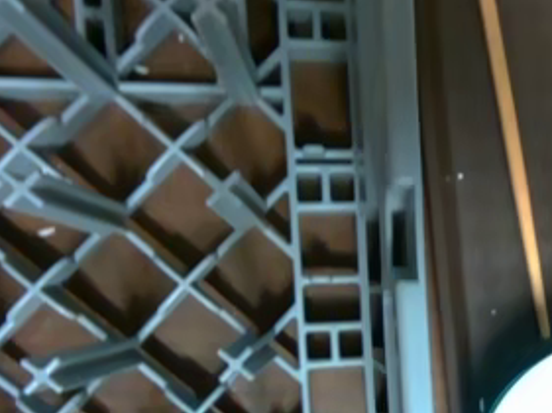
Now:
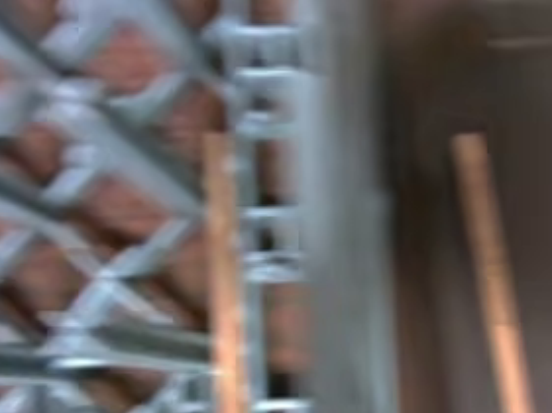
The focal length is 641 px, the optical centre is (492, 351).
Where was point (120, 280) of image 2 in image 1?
out of view
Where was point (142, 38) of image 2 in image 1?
out of view
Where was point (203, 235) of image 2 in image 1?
out of view
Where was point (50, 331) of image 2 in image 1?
out of view
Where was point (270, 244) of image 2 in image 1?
out of view
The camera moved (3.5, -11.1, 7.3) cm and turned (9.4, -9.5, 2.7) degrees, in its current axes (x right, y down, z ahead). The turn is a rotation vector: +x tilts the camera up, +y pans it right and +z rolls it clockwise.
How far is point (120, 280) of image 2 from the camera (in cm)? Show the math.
In image 1: out of view, so can't triangulate
Depth ~ 21.3 cm
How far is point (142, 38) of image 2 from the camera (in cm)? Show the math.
In image 1: out of view, so can't triangulate
Depth ~ 22.7 cm
